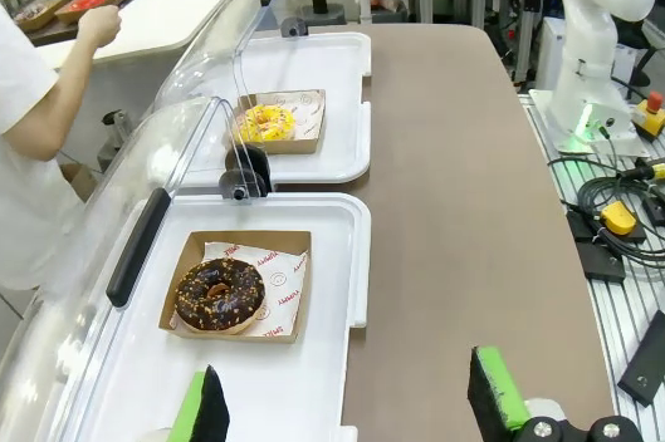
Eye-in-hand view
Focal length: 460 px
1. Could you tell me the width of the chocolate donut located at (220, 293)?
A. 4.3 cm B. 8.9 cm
B. 8.9 cm
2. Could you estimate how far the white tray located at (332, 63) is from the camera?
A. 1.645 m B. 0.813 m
B. 0.813 m
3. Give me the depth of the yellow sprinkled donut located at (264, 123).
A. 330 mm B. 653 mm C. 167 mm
B. 653 mm
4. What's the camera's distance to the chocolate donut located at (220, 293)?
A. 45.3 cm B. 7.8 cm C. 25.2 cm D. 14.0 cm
A. 45.3 cm
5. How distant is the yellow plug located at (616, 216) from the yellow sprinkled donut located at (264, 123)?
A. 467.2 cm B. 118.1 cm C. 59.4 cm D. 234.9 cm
C. 59.4 cm
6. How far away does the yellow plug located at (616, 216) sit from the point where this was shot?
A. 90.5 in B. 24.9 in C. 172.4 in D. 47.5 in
B. 24.9 in
